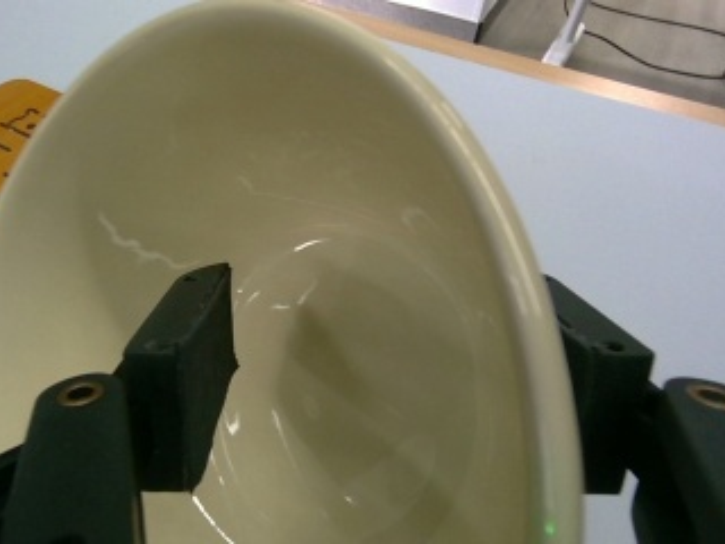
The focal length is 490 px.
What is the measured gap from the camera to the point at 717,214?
287 mm

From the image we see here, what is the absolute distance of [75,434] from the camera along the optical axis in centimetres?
5.7

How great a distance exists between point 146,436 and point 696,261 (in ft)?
0.92

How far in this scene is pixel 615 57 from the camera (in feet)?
6.00

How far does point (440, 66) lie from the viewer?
36.6 centimetres

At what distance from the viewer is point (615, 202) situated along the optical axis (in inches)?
11.25

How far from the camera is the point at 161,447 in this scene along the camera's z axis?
6.9 cm

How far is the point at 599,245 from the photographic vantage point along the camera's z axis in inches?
10.39

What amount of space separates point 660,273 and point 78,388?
267mm

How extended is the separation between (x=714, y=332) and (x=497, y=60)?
0.27 metres

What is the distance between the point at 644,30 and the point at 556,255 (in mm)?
2175

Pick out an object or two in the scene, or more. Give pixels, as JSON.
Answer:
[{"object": "bowl", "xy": [291, 295]}]

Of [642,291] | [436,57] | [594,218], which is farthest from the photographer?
[436,57]

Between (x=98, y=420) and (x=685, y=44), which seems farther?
(x=685, y=44)

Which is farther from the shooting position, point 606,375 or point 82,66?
point 82,66

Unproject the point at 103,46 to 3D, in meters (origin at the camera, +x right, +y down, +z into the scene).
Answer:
(-0.196, -0.171, 0.353)

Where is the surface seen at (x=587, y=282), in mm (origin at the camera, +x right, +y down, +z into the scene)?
(108, 5, 248)

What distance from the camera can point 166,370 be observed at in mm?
67
